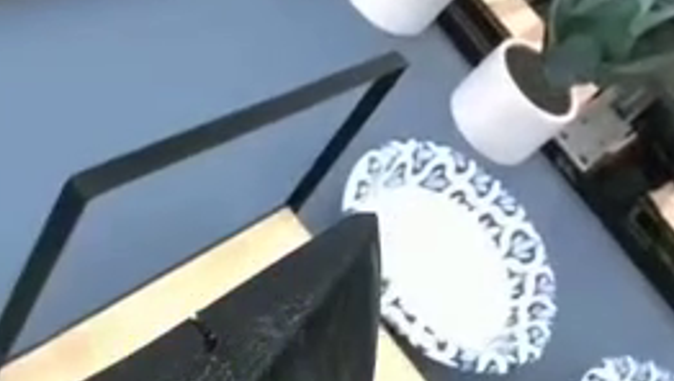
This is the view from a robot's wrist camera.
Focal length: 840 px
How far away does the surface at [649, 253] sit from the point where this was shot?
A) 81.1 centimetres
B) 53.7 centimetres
A
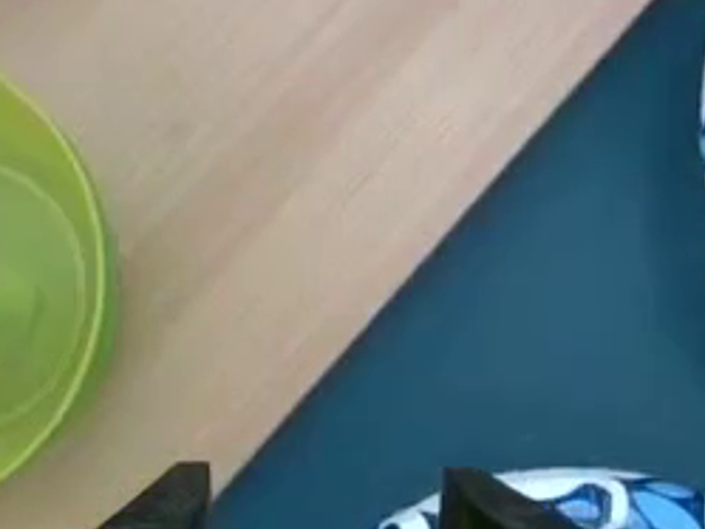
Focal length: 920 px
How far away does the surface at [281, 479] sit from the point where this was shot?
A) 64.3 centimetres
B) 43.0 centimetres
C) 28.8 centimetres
C
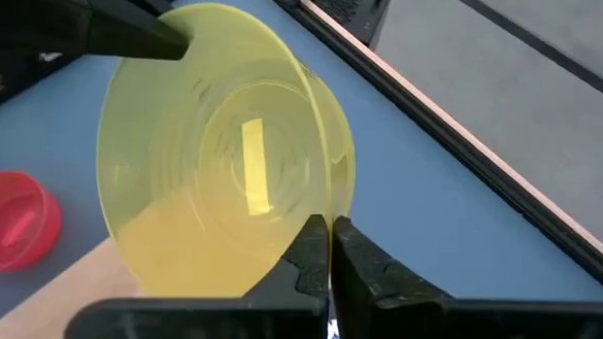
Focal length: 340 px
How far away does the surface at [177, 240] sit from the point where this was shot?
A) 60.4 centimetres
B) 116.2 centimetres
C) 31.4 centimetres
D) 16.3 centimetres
D
